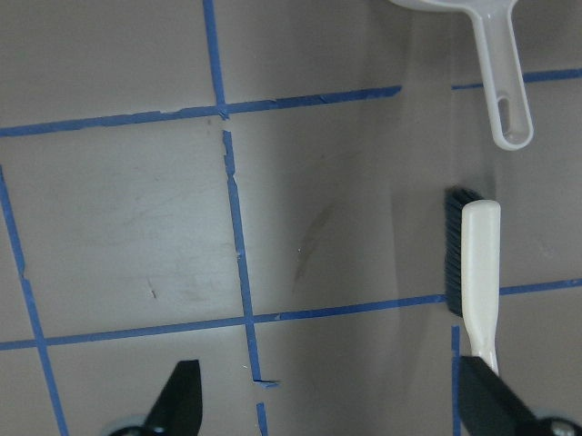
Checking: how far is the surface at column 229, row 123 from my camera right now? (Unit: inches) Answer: Around 17.2 inches
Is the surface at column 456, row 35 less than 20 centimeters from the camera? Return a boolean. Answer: False
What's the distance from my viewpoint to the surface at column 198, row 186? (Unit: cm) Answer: Around 44.9 centimeters
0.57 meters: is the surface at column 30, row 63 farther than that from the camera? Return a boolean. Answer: False
